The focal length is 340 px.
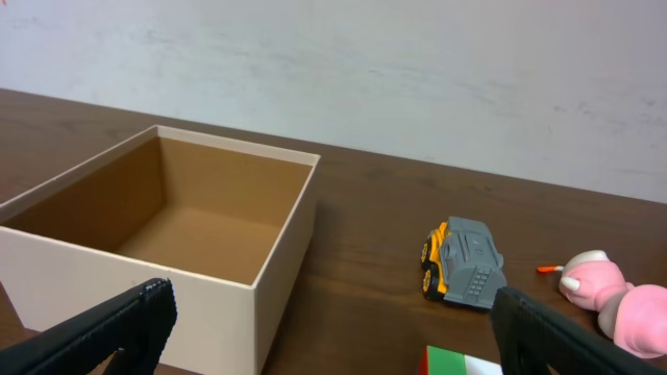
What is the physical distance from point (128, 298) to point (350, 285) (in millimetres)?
266

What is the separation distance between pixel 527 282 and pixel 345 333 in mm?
216

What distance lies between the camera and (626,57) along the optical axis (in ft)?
1.518

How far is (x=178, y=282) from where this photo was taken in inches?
7.46

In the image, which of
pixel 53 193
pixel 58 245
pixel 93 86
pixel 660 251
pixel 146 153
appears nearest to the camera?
pixel 58 245

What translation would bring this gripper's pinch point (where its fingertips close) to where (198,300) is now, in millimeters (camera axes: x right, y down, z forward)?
(-76, 31, 99)

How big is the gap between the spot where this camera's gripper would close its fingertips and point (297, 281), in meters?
0.240

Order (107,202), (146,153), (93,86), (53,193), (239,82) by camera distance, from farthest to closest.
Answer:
(93,86)
(239,82)
(146,153)
(107,202)
(53,193)

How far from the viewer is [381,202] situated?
1.532 ft

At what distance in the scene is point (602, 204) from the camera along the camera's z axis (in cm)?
53.3

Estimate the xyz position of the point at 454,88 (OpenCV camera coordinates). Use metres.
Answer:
(0.192, -0.152, 0.521)

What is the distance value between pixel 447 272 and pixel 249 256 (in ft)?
0.631

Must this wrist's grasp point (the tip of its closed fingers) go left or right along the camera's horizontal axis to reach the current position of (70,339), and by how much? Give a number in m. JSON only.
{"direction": "left", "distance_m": 0.050}

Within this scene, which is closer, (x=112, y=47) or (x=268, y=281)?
(x=268, y=281)

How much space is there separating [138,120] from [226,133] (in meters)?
0.165

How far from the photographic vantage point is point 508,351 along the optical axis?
3.44 inches

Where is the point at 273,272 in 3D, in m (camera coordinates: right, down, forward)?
(-0.037, 0.056, 0.217)

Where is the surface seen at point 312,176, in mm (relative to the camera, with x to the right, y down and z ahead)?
(-16, -8, 301)

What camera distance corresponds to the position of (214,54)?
22.26 inches

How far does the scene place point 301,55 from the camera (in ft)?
1.772

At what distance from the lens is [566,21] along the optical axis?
45.5 cm

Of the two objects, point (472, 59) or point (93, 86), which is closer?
point (472, 59)

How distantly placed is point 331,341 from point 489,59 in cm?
44.6

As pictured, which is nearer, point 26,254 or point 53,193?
point 26,254

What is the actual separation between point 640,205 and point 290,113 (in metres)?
0.596

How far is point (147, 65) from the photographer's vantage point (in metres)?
0.597

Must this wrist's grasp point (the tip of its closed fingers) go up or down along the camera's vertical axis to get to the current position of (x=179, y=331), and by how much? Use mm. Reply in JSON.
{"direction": "down", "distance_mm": 56}
